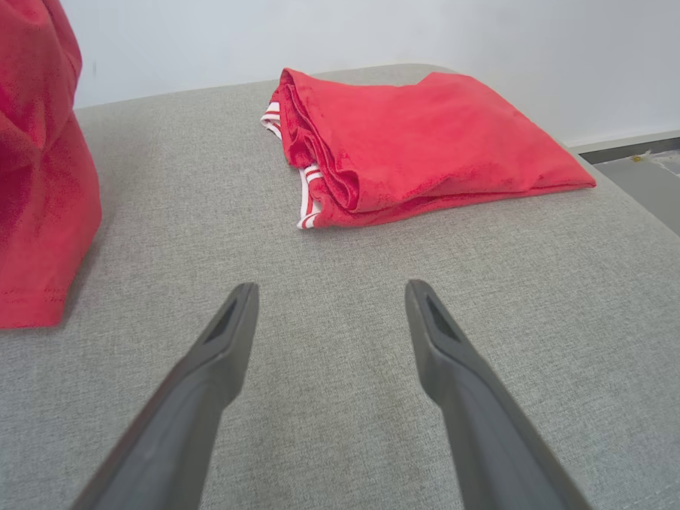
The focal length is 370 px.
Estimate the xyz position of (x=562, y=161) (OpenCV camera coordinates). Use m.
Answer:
(0.164, -0.069, 0.269)

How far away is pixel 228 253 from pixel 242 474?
0.122 meters

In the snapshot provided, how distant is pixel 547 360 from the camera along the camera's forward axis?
17.7 centimetres

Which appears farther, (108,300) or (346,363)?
(108,300)

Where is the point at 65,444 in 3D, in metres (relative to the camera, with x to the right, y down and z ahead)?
(-0.120, 0.083, 0.151)

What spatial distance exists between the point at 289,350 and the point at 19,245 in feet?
0.459

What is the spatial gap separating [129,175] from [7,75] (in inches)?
4.68

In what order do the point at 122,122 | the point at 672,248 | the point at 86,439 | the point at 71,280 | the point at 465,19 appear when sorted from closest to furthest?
1. the point at 86,439
2. the point at 71,280
3. the point at 672,248
4. the point at 122,122
5. the point at 465,19

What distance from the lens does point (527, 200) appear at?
255mm

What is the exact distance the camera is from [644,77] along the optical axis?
2.543 ft

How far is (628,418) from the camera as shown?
0.157m

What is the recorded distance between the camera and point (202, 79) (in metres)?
0.568

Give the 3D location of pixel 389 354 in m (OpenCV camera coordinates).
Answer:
(0.025, 0.049, 0.179)

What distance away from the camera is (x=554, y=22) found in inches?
25.43

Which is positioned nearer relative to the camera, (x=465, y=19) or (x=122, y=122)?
(x=122, y=122)

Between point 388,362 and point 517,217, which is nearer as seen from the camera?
point 388,362

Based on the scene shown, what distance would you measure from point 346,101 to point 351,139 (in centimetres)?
5.3

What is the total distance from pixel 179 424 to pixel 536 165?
0.273 metres

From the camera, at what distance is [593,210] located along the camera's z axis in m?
0.252

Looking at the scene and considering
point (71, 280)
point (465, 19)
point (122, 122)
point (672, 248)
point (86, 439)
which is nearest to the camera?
point (86, 439)

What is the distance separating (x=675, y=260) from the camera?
0.222 meters

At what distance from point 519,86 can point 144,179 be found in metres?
0.708

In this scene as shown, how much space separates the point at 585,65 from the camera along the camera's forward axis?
71.6cm
